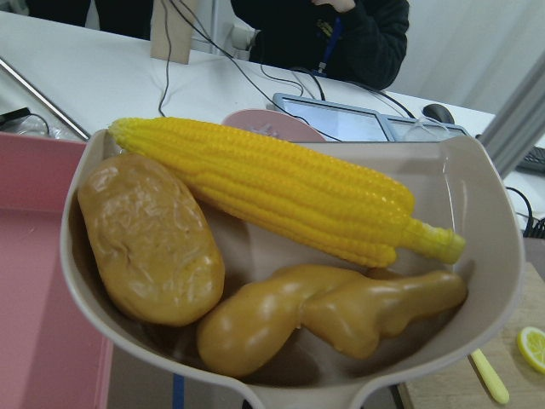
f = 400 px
Checking: how far is the corn at (281, 192) from my camera right now?

18.6 cm

How far is the bin at (34, 298) from me, looking through this camera?

38.1 cm

Of the surface at (60, 88) and the surface at (497, 276), which is a longer way from the camera?

the surface at (60, 88)

I'm wondering how far the bin at (34, 298) is from the corn at (281, 192).

32.0 cm

